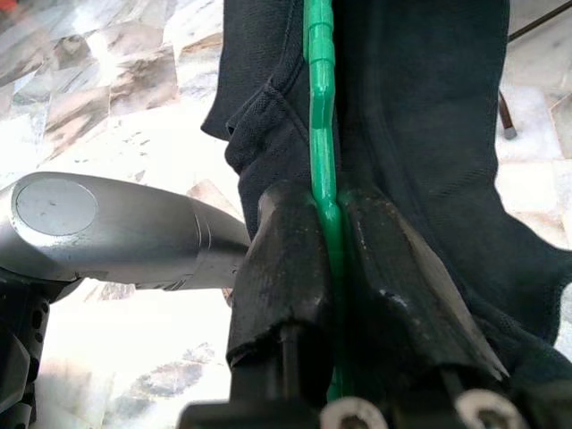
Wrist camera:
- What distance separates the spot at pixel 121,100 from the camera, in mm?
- approx. 1184 millimetres
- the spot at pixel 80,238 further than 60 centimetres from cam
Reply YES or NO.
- NO
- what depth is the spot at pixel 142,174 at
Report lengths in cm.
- approx. 103.3 centimetres
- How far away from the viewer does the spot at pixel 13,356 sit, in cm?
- approx. 20.8 centimetres
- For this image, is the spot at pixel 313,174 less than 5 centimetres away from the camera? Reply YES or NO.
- NO
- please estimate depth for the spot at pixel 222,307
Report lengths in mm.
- approx. 861 millimetres
